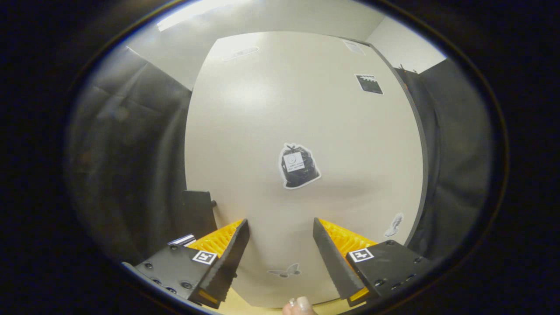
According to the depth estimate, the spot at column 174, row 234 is 0.487m from the camera.
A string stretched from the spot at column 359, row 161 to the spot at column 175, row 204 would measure 0.818m.
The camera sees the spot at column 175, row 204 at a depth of 0.567m.
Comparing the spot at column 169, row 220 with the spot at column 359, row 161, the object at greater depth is the spot at column 169, row 220.
